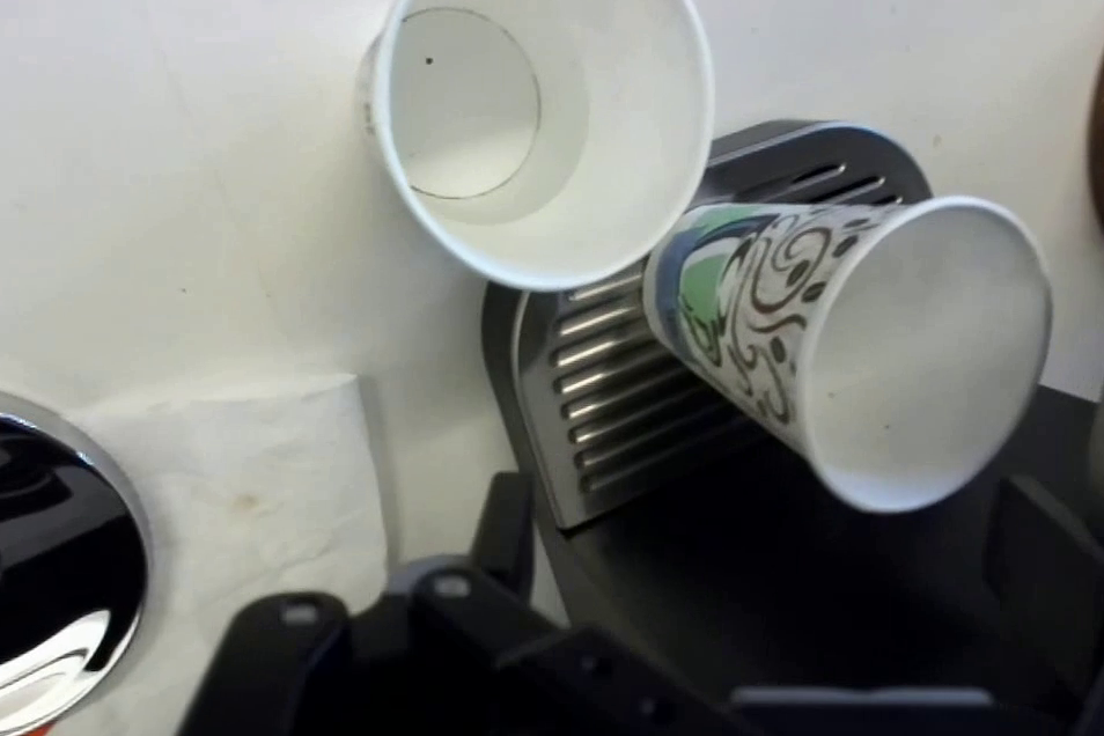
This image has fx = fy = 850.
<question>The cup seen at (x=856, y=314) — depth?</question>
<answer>The camera is 25.3 cm from the cup seen at (x=856, y=314).</answer>
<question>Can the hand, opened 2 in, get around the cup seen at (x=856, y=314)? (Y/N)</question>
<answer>N</answer>
